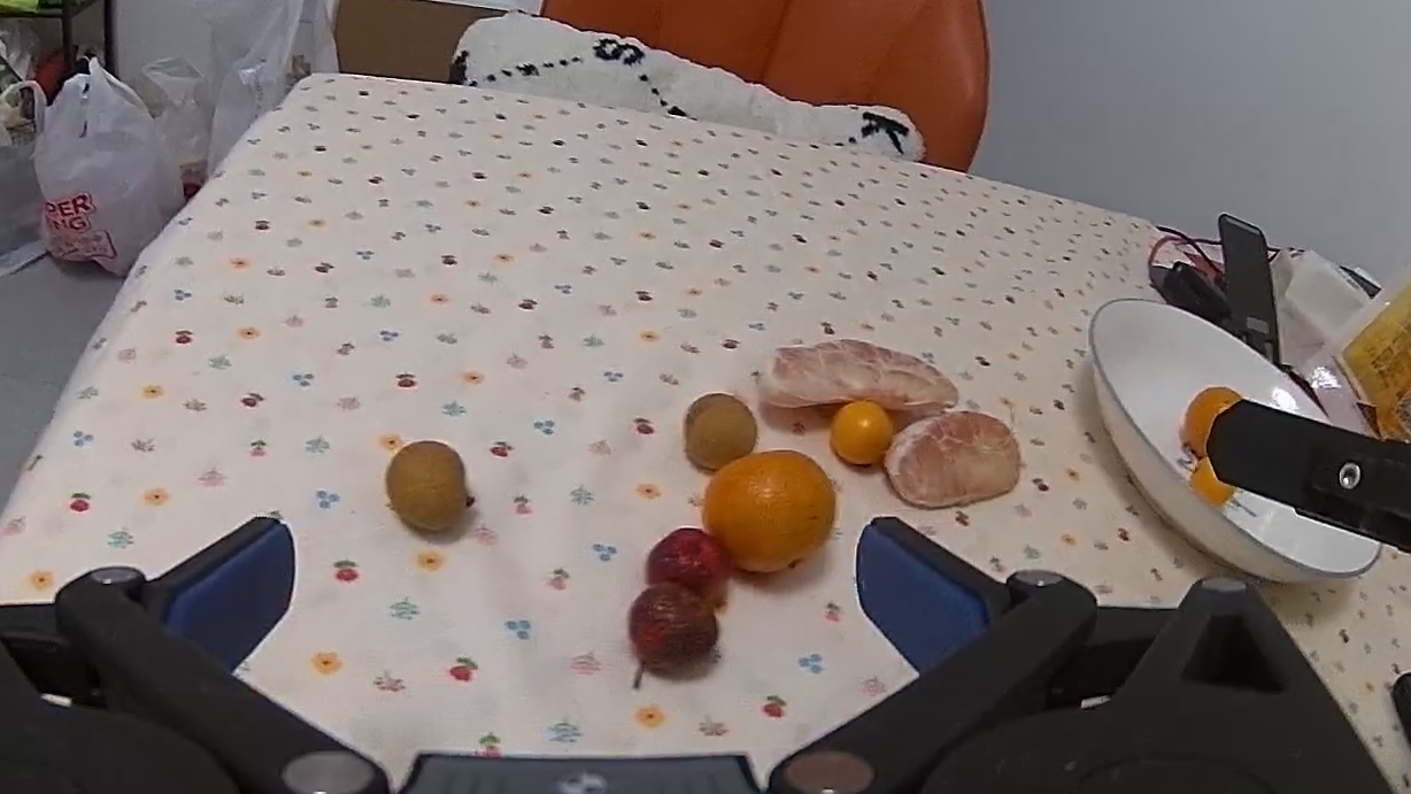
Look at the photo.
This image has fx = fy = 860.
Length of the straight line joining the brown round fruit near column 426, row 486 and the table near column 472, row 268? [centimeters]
Approx. 15.1 cm.
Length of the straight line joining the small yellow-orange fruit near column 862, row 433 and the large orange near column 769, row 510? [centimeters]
Approx. 8.2 cm.
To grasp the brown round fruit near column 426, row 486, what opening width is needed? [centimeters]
Approx. 2.6 cm.
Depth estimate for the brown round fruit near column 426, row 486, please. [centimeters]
Approx. 24.9 cm.
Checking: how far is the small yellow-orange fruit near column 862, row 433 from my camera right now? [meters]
Approx. 0.311 m.
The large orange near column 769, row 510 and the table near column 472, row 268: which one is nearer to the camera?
The large orange.
